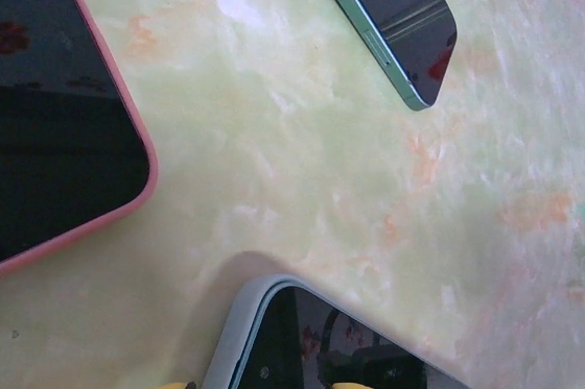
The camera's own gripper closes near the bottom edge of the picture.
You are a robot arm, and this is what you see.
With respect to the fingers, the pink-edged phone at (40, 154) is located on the left.
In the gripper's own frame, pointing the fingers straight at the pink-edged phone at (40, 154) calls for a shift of 4.8 centimetres to the left and 4.8 centimetres up.
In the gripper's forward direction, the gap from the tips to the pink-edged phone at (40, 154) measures 1.6 centimetres.
